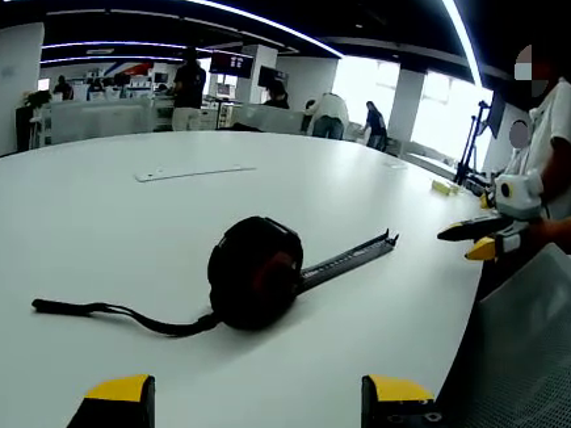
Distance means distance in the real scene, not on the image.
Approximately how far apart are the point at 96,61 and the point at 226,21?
351.7cm

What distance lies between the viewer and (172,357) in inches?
6.92

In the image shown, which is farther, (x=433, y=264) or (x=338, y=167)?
(x=338, y=167)

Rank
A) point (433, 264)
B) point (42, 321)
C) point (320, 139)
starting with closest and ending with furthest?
point (42, 321), point (433, 264), point (320, 139)

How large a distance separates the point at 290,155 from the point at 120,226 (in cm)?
71.8

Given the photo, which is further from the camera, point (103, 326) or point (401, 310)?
point (401, 310)

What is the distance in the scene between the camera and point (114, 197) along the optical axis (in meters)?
0.408

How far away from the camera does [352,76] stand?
608.7cm

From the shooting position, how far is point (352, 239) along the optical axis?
1.422 ft

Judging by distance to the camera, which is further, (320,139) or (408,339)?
(320,139)

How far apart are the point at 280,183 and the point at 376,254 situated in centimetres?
30.7

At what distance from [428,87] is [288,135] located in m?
5.135

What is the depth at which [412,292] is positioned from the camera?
326 millimetres

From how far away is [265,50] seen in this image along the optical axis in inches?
258.36

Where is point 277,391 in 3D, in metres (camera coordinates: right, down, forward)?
(-0.005, 0.127, 0.169)

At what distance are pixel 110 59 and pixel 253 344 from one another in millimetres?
8076

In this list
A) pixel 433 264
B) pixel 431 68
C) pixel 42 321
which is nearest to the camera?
pixel 42 321

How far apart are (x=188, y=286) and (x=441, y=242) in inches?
20.29

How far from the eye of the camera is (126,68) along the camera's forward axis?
5.723m

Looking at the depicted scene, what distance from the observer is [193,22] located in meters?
5.183

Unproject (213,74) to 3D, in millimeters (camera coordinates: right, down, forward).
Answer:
(-968, -1997, 3457)

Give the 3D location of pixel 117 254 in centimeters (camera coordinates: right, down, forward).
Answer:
(-19.2, 4.0, 27.4)

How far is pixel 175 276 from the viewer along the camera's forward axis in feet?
0.864
